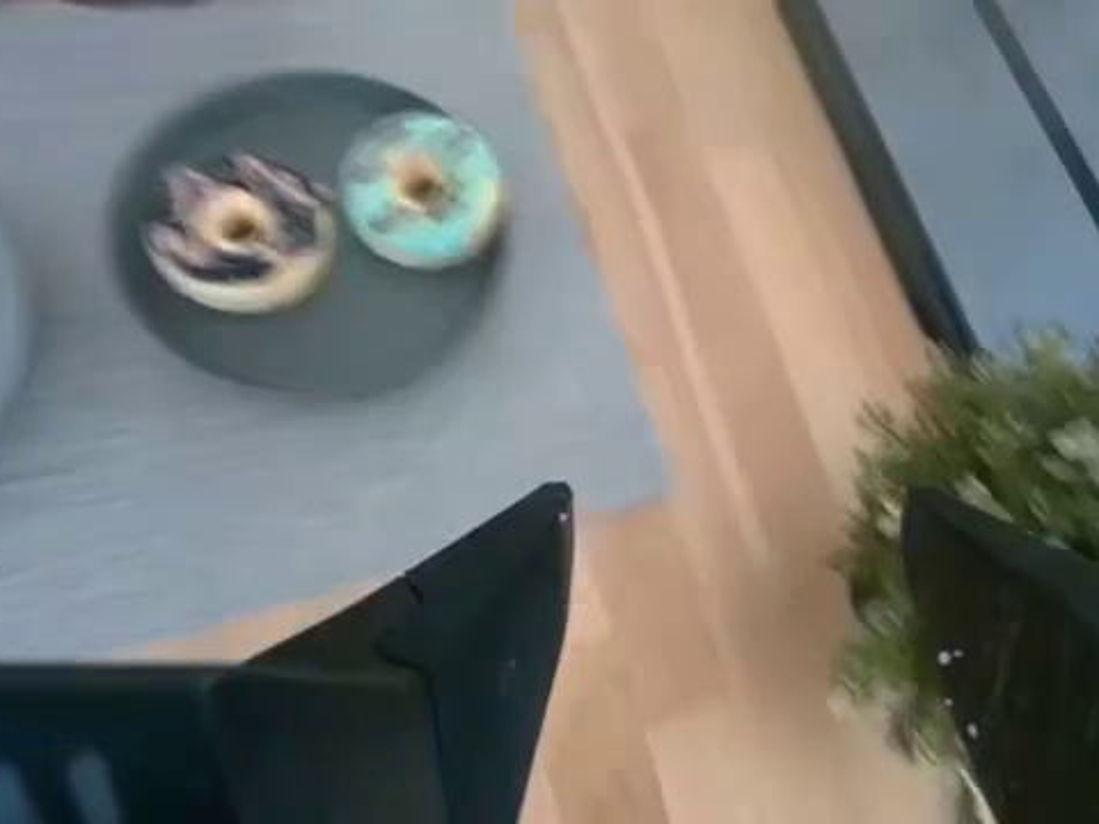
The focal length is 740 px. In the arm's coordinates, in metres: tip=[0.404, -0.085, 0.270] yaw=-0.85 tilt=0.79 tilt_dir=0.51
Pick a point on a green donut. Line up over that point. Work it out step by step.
Green donut: pixel (420, 188)
Spot straight below the gripper: (566, 667)
Error right in the picture ≈ -0.094 m
Error up in the picture ≈ 0.233 m
Picture right, in the arm's axes = (cos(yaw), sin(yaw)) = (cos(-0.85), sin(-0.85)) = (0.660, -0.751)
Picture up, in the arm's axes = (-sin(yaw), cos(yaw)) = (0.751, 0.660)
Move = error right * picture right + error up * picture up = -0.094 * (0.660, -0.751) + 0.233 * (0.751, 0.660) = (0.113, 0.224) m
Goal = tip + move = (0.404, -0.085) + (0.113, 0.224) = (0.517, 0.139) m
Distance to move = sqrt(0.113^2 + 0.224^2) = 0.251 m
Already lined up (within 0.02 m)? 0.251 >= 0.02, so no
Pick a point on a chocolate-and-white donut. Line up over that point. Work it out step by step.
Chocolate-and-white donut: pixel (236, 230)
Spot straight below the gripper: (566, 667)
Error right in the picture ≈ -0.178 m
Error up in the picture ≈ 0.199 m
Picture right, in the arm's axes = (cos(yaw), sin(yaw)) = (cos(-0.85), sin(-0.85)) = (0.660, -0.751)
Picture up, in the arm's axes = (-sin(yaw), cos(yaw)) = (0.751, 0.660)
Move = error right * picture right + error up * picture up = -0.178 * (0.660, -0.751) + 0.199 * (0.751, 0.660) = (0.032, 0.265) m
Goal = tip + move = (0.404, -0.085) + (0.032, 0.265) = (0.436, 0.180) m
Distance to move = sqrt(0.032^2 + 0.265^2) = 0.267 m
Already lined up (within 0.02 m)? 0.267 >= 0.02, so no
